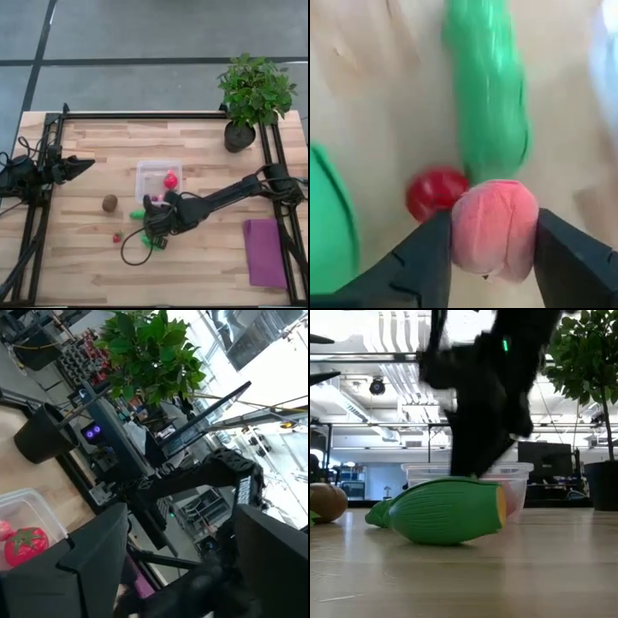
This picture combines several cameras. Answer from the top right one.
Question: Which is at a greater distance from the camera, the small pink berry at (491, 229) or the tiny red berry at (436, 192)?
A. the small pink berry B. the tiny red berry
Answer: B

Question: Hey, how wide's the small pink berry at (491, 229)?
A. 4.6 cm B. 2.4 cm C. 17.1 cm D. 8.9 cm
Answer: B

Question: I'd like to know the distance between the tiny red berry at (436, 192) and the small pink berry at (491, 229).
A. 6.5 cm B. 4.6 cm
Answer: B

